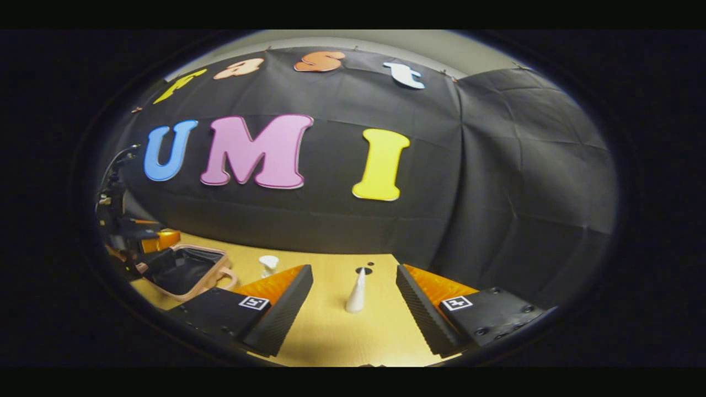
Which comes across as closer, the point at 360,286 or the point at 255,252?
the point at 360,286

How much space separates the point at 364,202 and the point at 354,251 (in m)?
0.215

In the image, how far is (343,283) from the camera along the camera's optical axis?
42.0cm

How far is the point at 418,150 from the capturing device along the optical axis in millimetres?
514

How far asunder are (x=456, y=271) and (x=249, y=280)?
2.765 ft

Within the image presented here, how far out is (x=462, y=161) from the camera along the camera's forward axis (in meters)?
0.573

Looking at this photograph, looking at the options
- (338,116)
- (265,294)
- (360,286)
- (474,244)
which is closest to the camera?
(265,294)

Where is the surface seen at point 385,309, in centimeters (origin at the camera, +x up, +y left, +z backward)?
(-25.5, -7.5, -31.6)

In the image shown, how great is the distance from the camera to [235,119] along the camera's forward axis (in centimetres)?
33.6

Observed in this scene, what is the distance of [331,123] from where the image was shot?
1.407 ft

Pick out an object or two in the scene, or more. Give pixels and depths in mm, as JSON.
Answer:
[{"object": "upright tube", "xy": [356, 291], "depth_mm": 295}]

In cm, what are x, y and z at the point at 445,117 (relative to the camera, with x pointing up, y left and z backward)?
(44.2, -38.4, -48.7)

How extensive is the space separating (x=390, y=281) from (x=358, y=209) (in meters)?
0.278

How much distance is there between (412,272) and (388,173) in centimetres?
45.0

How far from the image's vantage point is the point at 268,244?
540 millimetres

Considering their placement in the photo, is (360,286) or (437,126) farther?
(437,126)

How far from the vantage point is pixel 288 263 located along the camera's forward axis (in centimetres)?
48.5

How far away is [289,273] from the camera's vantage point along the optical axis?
0.399ft
